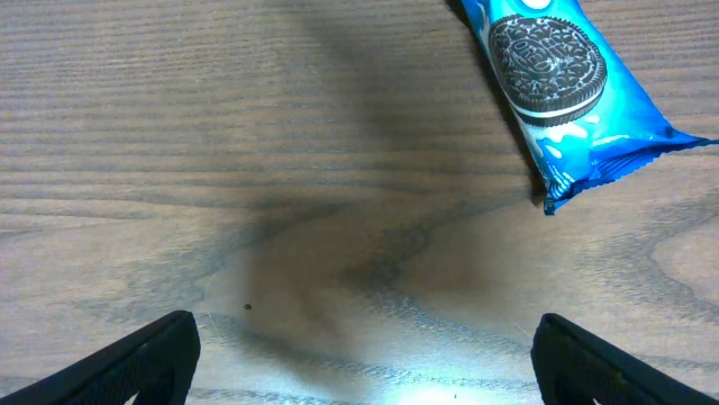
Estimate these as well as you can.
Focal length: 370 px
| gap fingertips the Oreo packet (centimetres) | 10.8 |
